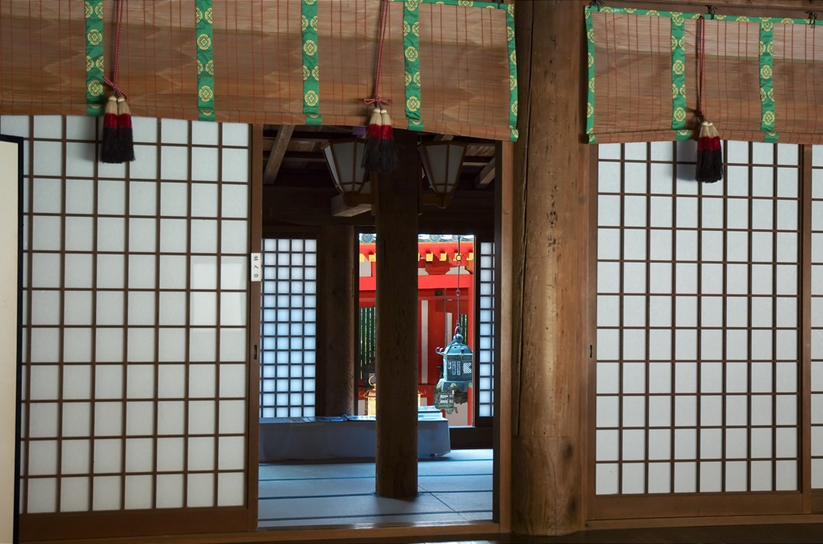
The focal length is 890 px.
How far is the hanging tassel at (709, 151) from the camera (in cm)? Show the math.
Edge pixels: (711, 122), (708, 183)
Actual size ≈ 29.3 cm
Size in the image = √((711 - 708)² + (183 - 122)²) = 61 px
Depth = focal length · actual size / size in the image = 890 · 29.3 / 61 = 427.5 cm
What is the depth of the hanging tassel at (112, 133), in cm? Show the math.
Edge pixels: (109, 96), (114, 163)
Actual size ≈ 28.3 cm
Size in the image = √((114 - 109)² + (163 - 96)²) = 67 px
Depth = focal length · actual size / size in the image = 890 · 28.3 / 67 = 375.9 cm
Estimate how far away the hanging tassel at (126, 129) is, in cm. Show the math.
Edge pixels: (121, 95), (126, 162)
Actual size ≈ 28.1 cm
Size in the image = √((126 - 121)² + (162 - 95)²) = 67 px
Depth = focal length · actual size / size in the image = 890 · 28.1 / 67 = 373.3 cm
